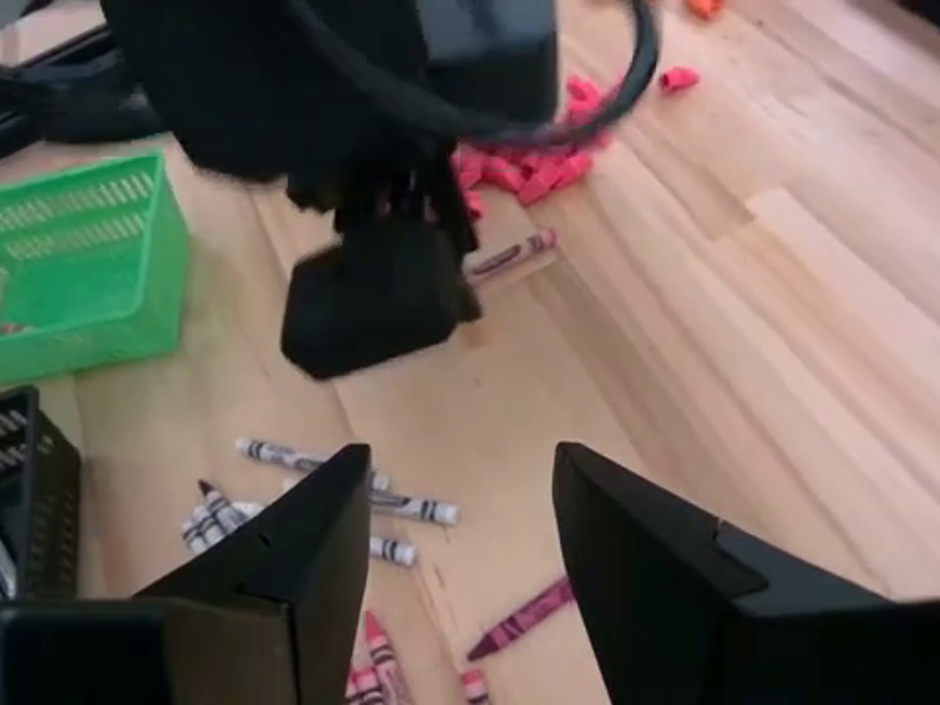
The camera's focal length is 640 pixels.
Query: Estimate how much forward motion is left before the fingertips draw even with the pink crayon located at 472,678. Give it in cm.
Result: 9.0 cm forward.
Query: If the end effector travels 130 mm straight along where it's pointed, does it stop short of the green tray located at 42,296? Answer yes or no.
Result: yes
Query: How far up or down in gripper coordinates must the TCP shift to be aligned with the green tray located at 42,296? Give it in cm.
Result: 4.9 cm down.
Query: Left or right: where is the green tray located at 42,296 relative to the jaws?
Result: Left.
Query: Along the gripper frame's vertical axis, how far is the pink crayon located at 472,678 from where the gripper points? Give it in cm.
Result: 14.7 cm down.
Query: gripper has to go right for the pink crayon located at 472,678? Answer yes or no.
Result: yes
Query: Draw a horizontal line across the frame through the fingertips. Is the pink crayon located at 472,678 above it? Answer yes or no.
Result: No.
